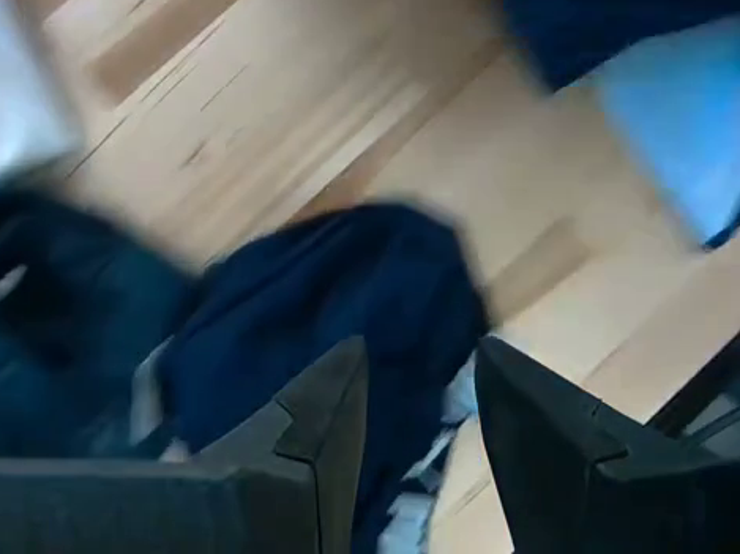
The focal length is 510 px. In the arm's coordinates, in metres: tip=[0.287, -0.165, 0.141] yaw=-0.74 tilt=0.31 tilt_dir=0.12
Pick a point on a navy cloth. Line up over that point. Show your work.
Navy cloth: pixel (357, 272)
Where the gripper would land: (356, 294)
Error right in the picture ≈ 0.002 m
Error up in the picture ≈ 0.008 m
Picture right, in the arm's axes = (cos(yaw), sin(yaw)) = (cos(-0.74), sin(-0.74)) = (0.738, -0.674)
Picture up, in the arm's axes = (-sin(yaw), cos(yaw)) = (0.674, 0.738)
Move = error right × picture right + error up × picture up = 0.002 × (0.738, -0.674) + 0.008 × (0.674, 0.738) = (0.007, 0.005) m
Target = tip + move = (0.287, -0.165) + (0.007, 0.005) = (0.294, -0.160) m
Distance to move = √(0.007² + 0.005²) = 0.009 m
Lined up before moving (within 0.02 m)? 0.009 < 0.02, so yes
